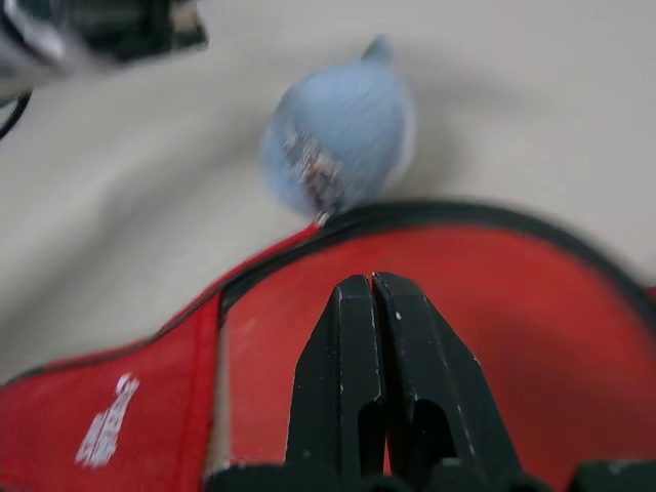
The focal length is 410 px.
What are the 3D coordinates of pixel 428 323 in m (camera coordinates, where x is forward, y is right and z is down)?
(0.072, 0.019, 0.014)

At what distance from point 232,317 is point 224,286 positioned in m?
0.017

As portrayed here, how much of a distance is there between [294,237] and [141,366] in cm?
8.3

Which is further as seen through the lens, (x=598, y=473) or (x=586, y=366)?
(x=586, y=366)

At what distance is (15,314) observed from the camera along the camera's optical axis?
0.709ft

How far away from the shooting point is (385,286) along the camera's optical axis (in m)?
0.082

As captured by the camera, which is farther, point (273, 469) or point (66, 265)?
point (66, 265)

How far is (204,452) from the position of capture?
13.9cm

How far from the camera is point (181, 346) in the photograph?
16.6 centimetres

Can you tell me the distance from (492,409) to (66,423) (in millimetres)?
163

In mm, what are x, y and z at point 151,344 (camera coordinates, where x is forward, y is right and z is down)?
(172, -73, 42)

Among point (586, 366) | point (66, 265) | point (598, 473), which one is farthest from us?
point (66, 265)

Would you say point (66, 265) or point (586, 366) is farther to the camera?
point (66, 265)

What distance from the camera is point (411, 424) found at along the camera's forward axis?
0.201 ft

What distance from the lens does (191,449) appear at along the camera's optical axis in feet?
0.459

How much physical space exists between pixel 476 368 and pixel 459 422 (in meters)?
0.012

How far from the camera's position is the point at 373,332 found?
0.231ft

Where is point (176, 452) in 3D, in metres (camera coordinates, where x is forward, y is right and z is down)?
(0.140, -0.051, 0.072)

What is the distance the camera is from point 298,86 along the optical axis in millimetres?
161

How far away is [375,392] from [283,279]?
0.374 ft

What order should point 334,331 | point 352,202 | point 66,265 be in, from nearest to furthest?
point 334,331 → point 352,202 → point 66,265

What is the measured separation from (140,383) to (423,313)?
13.1 cm

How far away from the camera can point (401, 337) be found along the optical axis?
6.9cm
